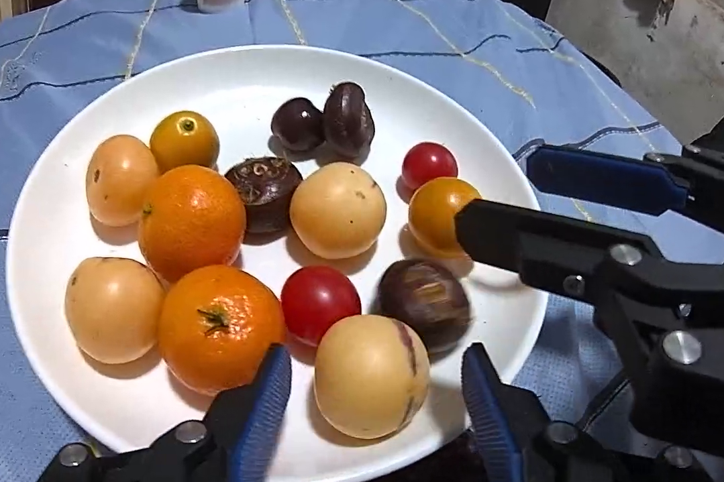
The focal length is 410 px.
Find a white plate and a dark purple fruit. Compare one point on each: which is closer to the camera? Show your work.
White plate: at (125, 407), depth ≈ 11.7 cm
Dark purple fruit: at (297, 120), depth ≈ 21.2 cm
Compare the depths: 11.7 < 21.2
Closer: white plate
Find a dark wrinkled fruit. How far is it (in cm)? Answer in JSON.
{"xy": [267, 184], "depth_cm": 17.8}
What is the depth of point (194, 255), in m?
0.140
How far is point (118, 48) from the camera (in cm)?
29.6
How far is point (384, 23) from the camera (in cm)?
39.3
